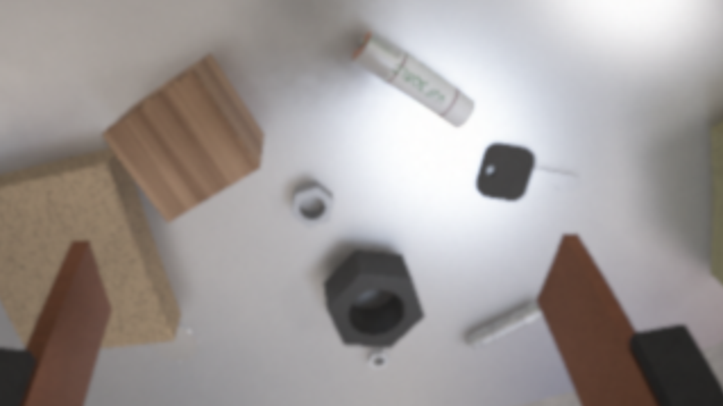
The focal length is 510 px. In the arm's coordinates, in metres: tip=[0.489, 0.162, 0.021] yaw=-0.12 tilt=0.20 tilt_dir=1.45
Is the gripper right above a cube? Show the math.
Cube: pixel (186, 139)
Going straight down, the gripper lands at: (311, 141)
Error right in the picture ≈ -0.043 m
Error up in the picture ≈ 0.014 m
Picture right, in the arm's axes = (cos(yaw), sin(yaw)) = (cos(-0.12), sin(-0.12)) = (0.993, -0.120)
Picture up, in the arm's axes = (-sin(yaw), cos(yaw)) = (0.120, 0.993)
Move = error right × picture right + error up × picture up = -0.043 × (0.993, -0.120) + 0.014 × (0.120, 0.993) = (-0.041, 0.019) m
Target = tip + move = (0.489, 0.162) + (-0.041, 0.019) = (0.448, 0.181) m
Distance to move = √((-0.041)² + 0.019²) = 0.045 m
Lined up (within 0.02 m)? 0.045 ≥ 0.02, so no
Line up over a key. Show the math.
Key: pixel (515, 173)
Going straight down, the gripper lands at: (311, 141)
Error right in the picture ≈ 0.088 m
Error up in the picture ≈ -0.014 m
Picture right, in the arm's axes = (cos(yaw), sin(yaw)) = (cos(-0.12), sin(-0.12)) = (0.993, -0.120)
Picture up, in the arm's axes = (-sin(yaw), cos(yaw)) = (0.120, 0.993)
Move = error right × picture right + error up × picture up = 0.088 × (0.993, -0.120) + (-0.014) × (0.120, 0.993) = (0.086, -0.024) m
Target = tip + move = (0.489, 0.162) + (0.086, -0.024) = (0.575, 0.138) m
Distance to move = √(0.086² + (-0.024)²) = 0.089 m
Lined up to begin with (within 0.02 m)? 0.089 ≥ 0.02, so no
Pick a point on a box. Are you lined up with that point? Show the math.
Box: pixel (41, 230)
Going straight down, the gripper lands at: (311, 141)
Error right in the picture ≈ -0.112 m
Error up in the picture ≈ -0.030 m
Picture right, in the arm's axes = (cos(yaw), sin(yaw)) = (cos(-0.12), sin(-0.12)) = (0.993, -0.120)
Picture up, in the arm's axes = (-sin(yaw), cos(yaw)) = (0.120, 0.993)
Move = error right × picture right + error up × picture up = -0.112 × (0.993, -0.120) + (-0.030) × (0.120, 0.993) = (-0.115, -0.016) m
Target = tip + move = (0.489, 0.162) + (-0.115, -0.016) = (0.374, 0.146) m
Distance to move = √((-0.115)² + (-0.016)²) = 0.116 m
Lined up (within 0.02 m)? 0.116 ≥ 0.02, so no
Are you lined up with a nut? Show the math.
Nut: pixel (311, 214)
Going straight down, the gripper lands at: (311, 141)
Error right in the picture ≈ 0.000 m
Error up in the picture ≈ -0.031 m
Picture right, in the arm's axes = (cos(yaw), sin(yaw)) = (cos(-0.12), sin(-0.12)) = (0.993, -0.120)
Picture up, in the arm's axes = (-sin(yaw), cos(yaw)) = (0.120, 0.993)
Move = error right × picture right + error up × picture up = 0.000 × (0.993, -0.120) + (-0.031) × (0.120, 0.993) = (-0.004, -0.031) m
Target = tip + move = (0.489, 0.162) + (-0.004, -0.031) = (0.485, 0.131) m
Distance to move = √((-0.004)² + (-0.031)²) = 0.031 m
Lined up (within 0.02 m)? 0.031 ≥ 0.02, so no
